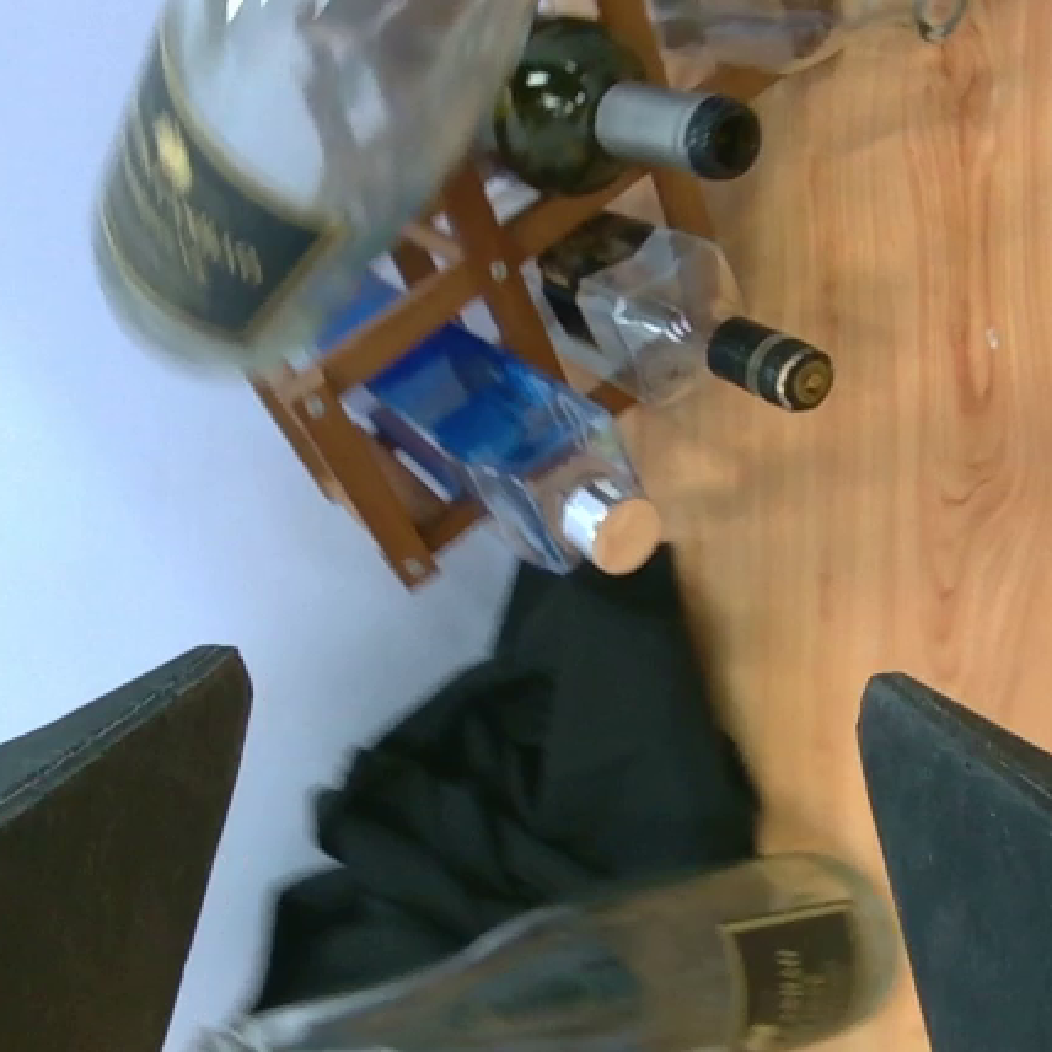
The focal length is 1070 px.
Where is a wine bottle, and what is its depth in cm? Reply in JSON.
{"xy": [333, 60], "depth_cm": 24.8}
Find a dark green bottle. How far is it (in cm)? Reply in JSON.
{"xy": [586, 124], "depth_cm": 43.0}
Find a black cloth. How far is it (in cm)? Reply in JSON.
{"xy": [549, 787], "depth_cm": 55.9}
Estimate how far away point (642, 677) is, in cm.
53.2
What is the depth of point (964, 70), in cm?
47.3
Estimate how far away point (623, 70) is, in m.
0.434
